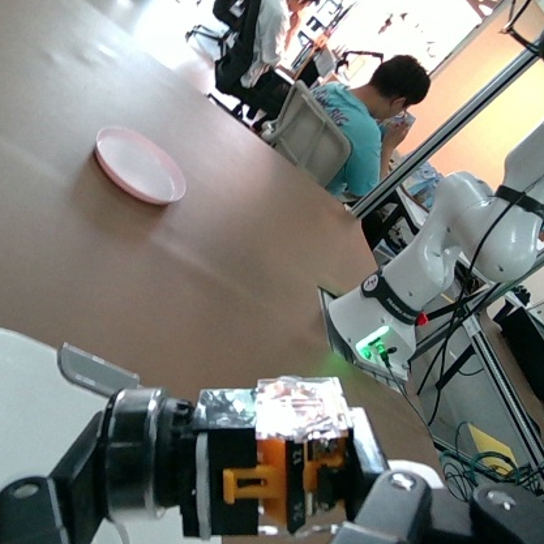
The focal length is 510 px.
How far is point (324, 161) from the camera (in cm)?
211.5
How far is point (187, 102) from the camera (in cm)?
140.1
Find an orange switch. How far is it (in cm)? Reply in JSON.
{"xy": [260, 458], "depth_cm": 12.5}
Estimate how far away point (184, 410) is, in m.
0.14
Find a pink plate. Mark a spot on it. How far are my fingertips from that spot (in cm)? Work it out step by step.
Where the fingertips would meet: at (232, 430), depth ≈ 16.4 cm
Pink plate: at (140, 163), depth ≈ 95.9 cm
Forward = object depth − fingertip depth = 95.9 − 16.4 = 79.5 cm
Right of the fingertips ≈ -22.4 cm
Down from the fingertips ≈ -20.5 cm
Total distance = √(forward² + right² + down²) = √(79.5² + (-22.4)² + (-20.5)²) = 85.1 cm
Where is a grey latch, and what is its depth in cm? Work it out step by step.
Pixel: (97, 371)
Edges: (88, 390), (103, 359)
Size in the image = √((103 − 88)² + (390 − 359)²) = 34 px
True size ≈ 1.5 cm
Depth = focal length × true size / size in the image = 510 × 1.5 / 34 = 22.5 cm
